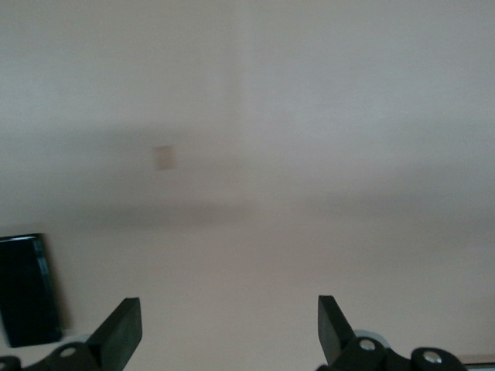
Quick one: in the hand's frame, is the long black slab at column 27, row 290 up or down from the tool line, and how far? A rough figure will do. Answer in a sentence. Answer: You'd move 9 cm down.
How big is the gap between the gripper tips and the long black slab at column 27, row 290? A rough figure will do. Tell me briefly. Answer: Something like 38 cm.
